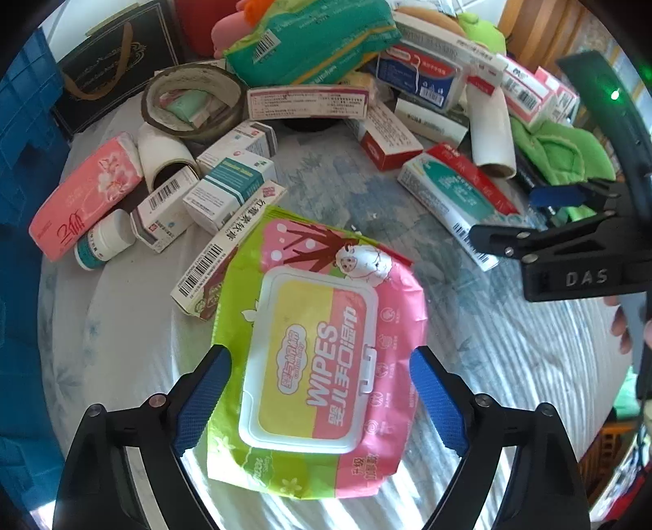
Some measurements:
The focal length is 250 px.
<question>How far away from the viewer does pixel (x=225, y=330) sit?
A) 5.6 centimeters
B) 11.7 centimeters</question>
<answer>B</answer>
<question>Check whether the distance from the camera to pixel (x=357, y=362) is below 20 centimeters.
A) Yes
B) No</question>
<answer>A</answer>
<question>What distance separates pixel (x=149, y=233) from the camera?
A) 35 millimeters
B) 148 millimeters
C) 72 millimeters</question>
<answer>B</answer>
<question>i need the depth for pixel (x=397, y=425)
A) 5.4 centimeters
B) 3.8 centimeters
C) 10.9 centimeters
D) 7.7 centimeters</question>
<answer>C</answer>
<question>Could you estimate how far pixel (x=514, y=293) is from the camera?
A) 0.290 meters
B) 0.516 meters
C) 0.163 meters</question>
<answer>C</answer>
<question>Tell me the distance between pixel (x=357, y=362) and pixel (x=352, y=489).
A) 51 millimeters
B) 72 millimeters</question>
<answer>B</answer>
